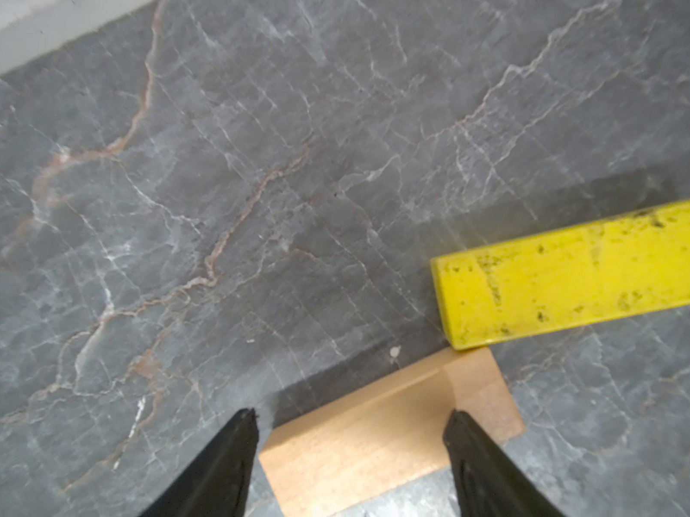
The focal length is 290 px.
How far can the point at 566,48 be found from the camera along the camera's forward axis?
10.4 cm

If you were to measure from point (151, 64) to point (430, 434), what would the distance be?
17.5cm

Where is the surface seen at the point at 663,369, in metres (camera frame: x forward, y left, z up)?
(0.101, -0.116, -0.038)

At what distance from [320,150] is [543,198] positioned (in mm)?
87

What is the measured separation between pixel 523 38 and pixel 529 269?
8.2 centimetres

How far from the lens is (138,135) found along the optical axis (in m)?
0.127

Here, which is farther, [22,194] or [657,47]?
[22,194]

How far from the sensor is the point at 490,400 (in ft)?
0.313

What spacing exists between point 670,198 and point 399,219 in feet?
0.320

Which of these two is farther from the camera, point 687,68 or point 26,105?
point 26,105

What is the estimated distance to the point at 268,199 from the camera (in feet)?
0.393

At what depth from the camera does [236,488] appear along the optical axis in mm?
83

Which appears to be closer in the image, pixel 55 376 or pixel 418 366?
pixel 418 366

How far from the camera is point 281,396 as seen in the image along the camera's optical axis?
0.120m

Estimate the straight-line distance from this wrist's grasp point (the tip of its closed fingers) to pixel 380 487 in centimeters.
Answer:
2.8

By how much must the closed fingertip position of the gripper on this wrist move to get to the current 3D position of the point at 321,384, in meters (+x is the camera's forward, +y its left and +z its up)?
(0.023, 0.014, 0.003)

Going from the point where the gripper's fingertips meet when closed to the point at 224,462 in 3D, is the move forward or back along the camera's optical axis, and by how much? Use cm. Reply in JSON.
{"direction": "back", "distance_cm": 2.2}

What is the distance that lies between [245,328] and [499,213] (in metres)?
0.110

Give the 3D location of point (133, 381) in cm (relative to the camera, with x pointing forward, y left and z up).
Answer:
(12.9, 9.1, -5.0)

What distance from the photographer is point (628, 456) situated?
0.337 feet

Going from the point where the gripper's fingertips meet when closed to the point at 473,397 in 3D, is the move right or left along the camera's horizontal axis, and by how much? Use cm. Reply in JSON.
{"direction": "right", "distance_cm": 3.9}

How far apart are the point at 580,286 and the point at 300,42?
133 mm

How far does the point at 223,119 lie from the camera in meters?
0.122

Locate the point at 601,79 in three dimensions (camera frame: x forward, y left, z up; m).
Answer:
(0.103, -0.094, 0.061)

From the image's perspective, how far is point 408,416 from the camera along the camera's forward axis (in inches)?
3.92
